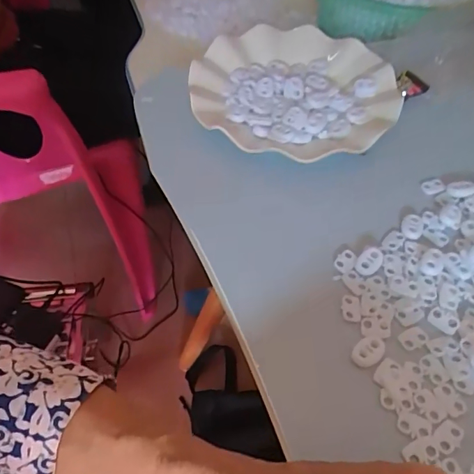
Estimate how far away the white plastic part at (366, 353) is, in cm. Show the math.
Edge pixels: (351, 352), (384, 352)
Actual size ≈ 2.0 cm
Apparent size = 384 - 351 = 33 px
Focal length ≈ 460 px
Distance = focal length * actual size / apparent size = 460 * 2.0 / 33 = 27.9 cm
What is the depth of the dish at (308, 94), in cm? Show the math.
Edge pixels: (189, 70), (401, 110)
Actual size ≈ 19.3 cm
Apparent size = sqrt((401 - 189)^2 + (110 - 70)^2) = 216 px
Distance = focal length * actual size / apparent size = 460 * 19.3 / 216 = 41.1 cm
